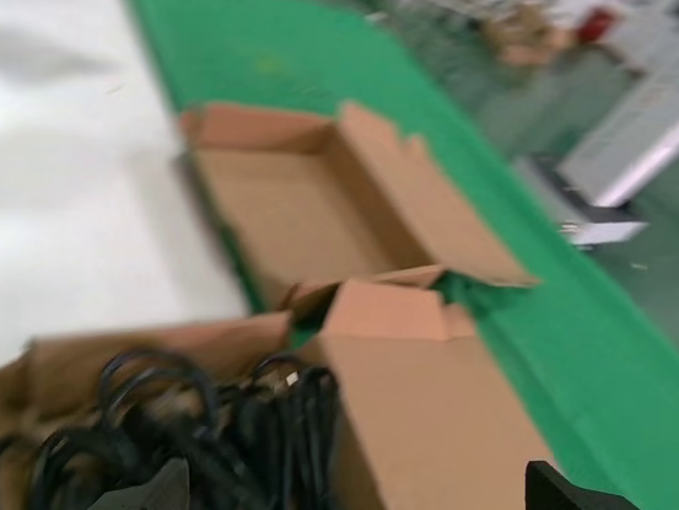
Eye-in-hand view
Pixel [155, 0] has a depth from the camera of 0.720 m.
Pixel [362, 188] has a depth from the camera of 0.574 m.
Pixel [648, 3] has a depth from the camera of 5.677 m.
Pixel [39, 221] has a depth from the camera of 0.386 m.
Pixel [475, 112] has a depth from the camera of 3.474 m.
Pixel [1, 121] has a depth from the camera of 0.440 m.
